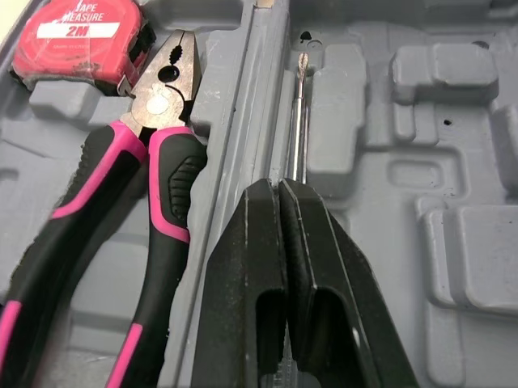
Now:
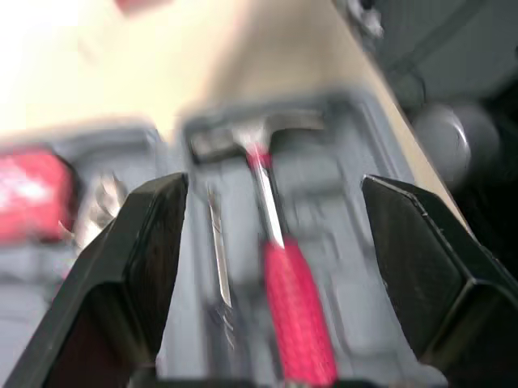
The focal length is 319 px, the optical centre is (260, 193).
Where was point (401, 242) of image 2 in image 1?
on the gripper
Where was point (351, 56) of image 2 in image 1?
out of view
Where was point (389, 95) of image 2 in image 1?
out of view
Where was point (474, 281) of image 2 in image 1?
on the gripper
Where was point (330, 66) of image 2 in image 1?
out of view
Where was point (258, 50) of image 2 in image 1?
out of view
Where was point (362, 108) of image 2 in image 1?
out of view
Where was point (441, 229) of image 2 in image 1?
on the gripper
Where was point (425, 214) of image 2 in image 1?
on the gripper
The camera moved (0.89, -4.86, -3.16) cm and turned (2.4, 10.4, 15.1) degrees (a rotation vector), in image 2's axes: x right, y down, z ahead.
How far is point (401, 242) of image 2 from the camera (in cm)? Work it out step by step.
Same point in image 1: it moves with the camera, so can't triangulate
Depth ≈ 7.5 cm
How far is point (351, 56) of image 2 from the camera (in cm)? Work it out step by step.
Same point in image 1: out of view, so can't triangulate
Depth ≈ 22.0 cm
